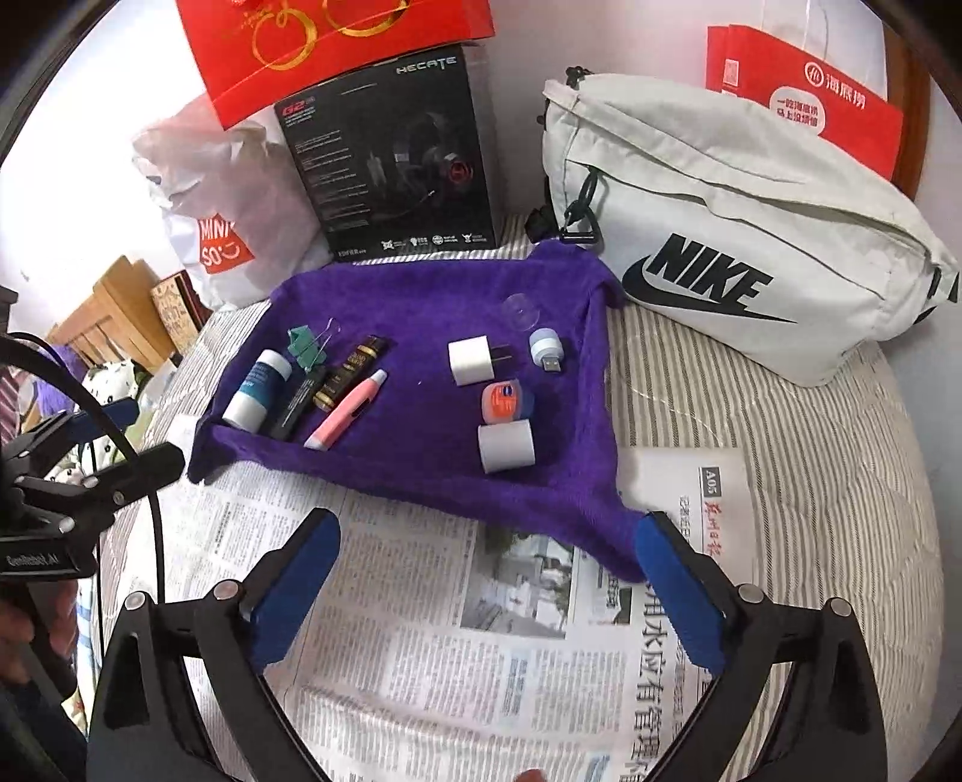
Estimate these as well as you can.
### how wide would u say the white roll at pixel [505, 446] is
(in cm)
3.2 centimeters, roughly.

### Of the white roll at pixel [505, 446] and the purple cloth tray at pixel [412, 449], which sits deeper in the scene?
The purple cloth tray is deeper.

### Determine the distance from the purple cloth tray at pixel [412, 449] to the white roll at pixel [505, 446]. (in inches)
roughly 2.9 inches

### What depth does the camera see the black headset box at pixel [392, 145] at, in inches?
Roughly 11.4 inches.

